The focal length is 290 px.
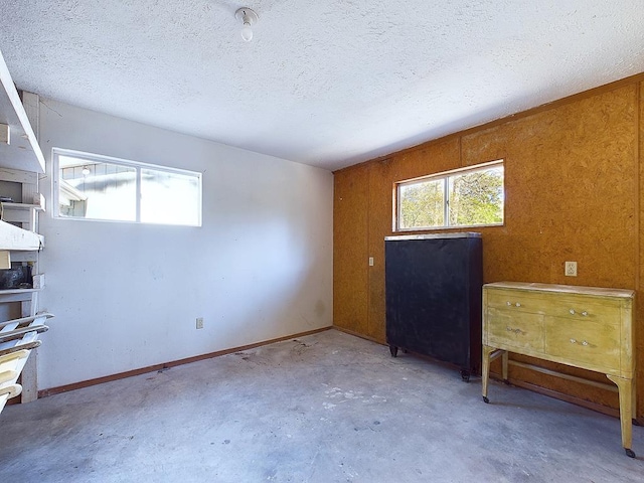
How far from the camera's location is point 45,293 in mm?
2389

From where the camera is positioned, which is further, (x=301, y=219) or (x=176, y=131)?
(x=301, y=219)

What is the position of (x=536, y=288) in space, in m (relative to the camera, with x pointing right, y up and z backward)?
(1.58, -0.34, -2.11)

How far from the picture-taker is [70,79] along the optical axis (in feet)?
6.90

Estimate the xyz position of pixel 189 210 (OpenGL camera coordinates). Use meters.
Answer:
(-1.50, 0.35, -3.24)

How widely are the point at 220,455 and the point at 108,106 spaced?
288 cm

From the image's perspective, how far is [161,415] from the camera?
83.4 inches

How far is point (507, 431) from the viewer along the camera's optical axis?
1.93m

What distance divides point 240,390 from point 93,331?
1.44 m

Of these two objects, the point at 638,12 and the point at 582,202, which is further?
the point at 582,202

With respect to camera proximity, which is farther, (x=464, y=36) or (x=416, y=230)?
(x=416, y=230)

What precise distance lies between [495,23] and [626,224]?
173 centimetres

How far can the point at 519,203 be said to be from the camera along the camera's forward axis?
260cm

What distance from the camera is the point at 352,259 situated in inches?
167

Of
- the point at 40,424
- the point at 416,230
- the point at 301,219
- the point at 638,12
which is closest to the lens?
the point at 638,12

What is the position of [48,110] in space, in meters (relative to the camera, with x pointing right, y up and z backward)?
(-2.30, 1.10, -2.40)

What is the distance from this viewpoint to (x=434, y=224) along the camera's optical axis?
331 centimetres

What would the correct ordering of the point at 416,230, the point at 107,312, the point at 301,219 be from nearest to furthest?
the point at 107,312, the point at 416,230, the point at 301,219

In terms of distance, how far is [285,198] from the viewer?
13.1ft

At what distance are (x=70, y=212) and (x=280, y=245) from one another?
7.18 feet

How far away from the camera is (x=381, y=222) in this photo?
382cm

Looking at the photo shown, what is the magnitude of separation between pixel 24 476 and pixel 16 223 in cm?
164

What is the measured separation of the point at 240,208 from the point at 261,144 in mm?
817
